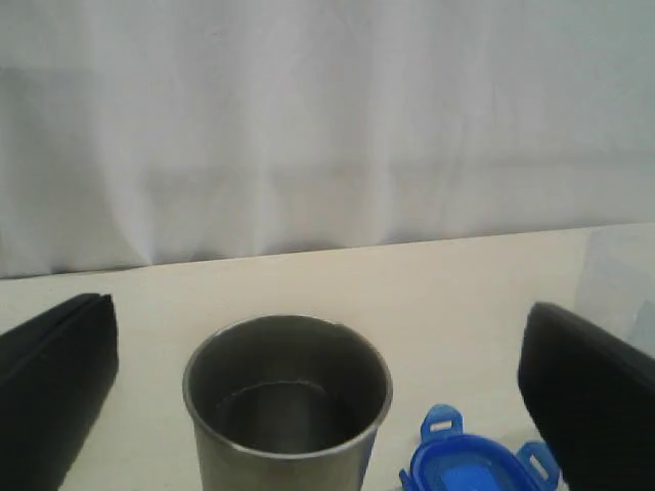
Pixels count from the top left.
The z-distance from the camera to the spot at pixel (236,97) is 52.3 centimetres.
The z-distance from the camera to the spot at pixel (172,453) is 34.6 centimetres.
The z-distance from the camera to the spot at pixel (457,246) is 67.4 centimetres.
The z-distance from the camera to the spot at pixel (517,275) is 61.0 centimetres.
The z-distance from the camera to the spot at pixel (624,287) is 30.8 centimetres.
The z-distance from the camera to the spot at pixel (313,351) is 25.8 centimetres.
